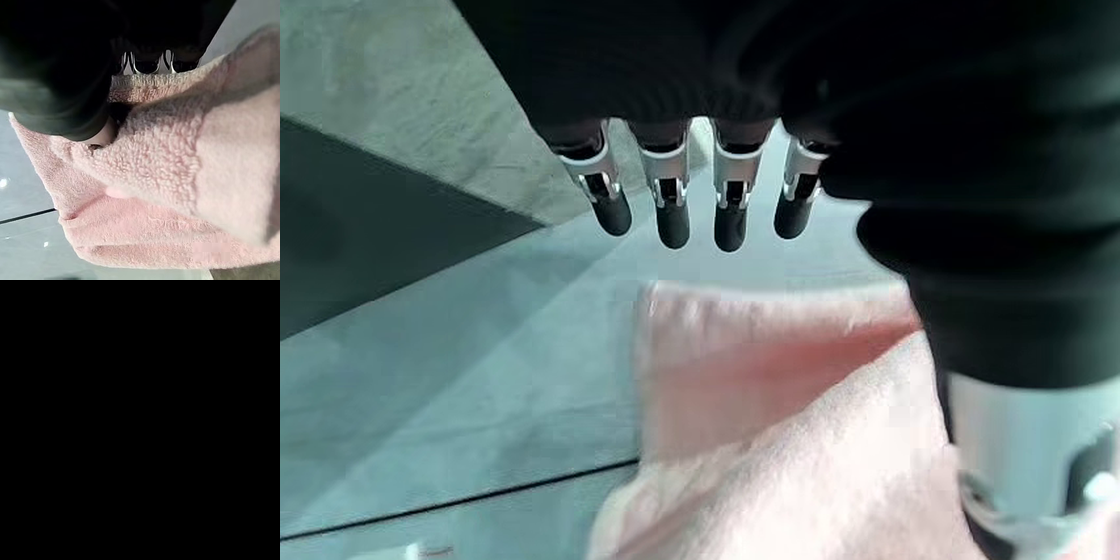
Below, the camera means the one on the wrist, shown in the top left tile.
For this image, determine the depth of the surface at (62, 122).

6.4 cm

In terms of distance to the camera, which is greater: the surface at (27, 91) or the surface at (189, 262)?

The surface at (189, 262)

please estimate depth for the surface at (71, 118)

6.5 cm

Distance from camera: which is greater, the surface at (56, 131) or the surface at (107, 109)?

The surface at (107, 109)

